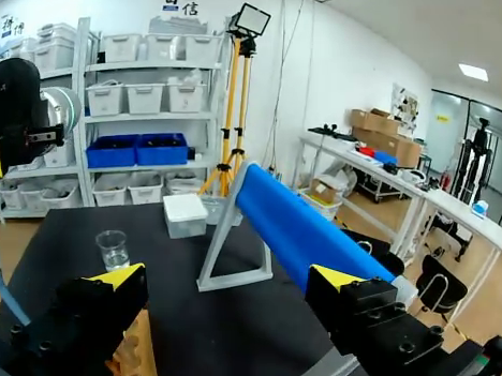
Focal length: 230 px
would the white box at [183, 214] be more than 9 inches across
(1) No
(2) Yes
1
